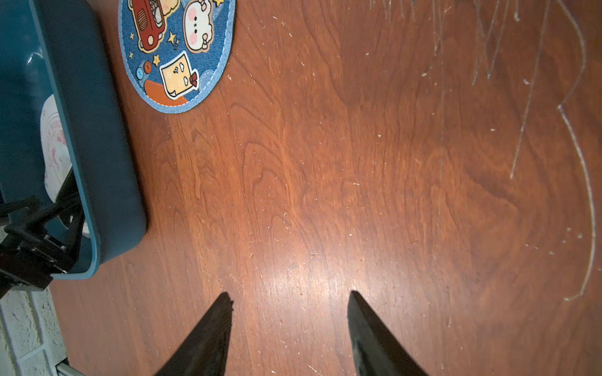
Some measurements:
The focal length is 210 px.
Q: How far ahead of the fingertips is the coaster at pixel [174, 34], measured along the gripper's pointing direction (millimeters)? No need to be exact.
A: 207
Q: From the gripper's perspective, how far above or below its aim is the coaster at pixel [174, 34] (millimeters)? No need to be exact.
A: up by 122
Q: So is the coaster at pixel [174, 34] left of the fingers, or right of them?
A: left
